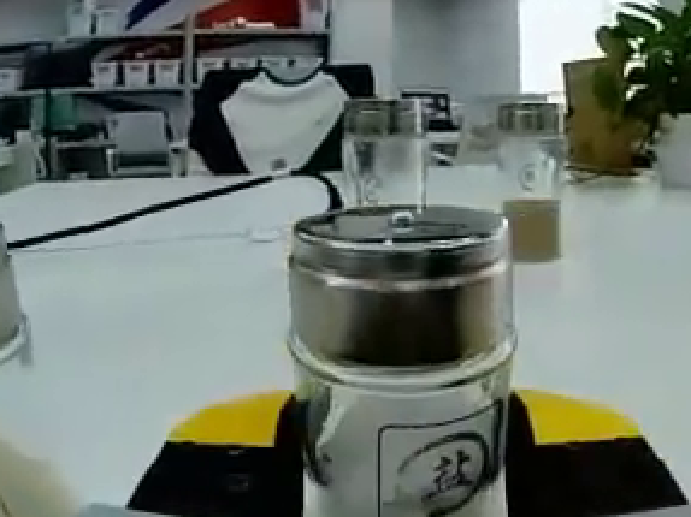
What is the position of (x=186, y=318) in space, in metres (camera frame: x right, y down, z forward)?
(-0.093, 0.037, 0.287)

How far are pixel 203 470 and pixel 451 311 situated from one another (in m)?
0.053

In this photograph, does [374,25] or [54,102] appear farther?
[374,25]

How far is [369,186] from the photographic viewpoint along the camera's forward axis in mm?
310

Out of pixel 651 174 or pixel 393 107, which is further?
pixel 651 174

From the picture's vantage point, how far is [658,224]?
0.478 metres

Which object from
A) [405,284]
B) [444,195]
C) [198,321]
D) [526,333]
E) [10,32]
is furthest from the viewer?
[10,32]

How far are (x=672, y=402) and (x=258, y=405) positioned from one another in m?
0.162

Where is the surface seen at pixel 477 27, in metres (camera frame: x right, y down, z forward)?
(1.295, -2.282, 4.530)

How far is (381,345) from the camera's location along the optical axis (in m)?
0.085

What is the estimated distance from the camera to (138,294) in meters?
0.322

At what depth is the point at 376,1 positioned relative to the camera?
15.943 ft

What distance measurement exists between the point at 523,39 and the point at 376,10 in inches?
69.90

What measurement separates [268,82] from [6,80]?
4.602 meters

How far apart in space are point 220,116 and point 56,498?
3.800ft

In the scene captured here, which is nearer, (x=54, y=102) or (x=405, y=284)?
(x=405, y=284)

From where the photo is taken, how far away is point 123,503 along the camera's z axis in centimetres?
13.4

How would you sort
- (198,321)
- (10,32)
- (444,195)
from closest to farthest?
(198,321), (444,195), (10,32)

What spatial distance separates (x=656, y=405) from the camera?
0.552 feet

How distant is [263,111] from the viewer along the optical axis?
1185 millimetres

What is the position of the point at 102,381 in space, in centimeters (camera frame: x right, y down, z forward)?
(-11.1, 5.9, 20.8)

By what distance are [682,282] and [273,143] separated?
1004 mm

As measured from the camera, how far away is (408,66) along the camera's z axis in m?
5.123
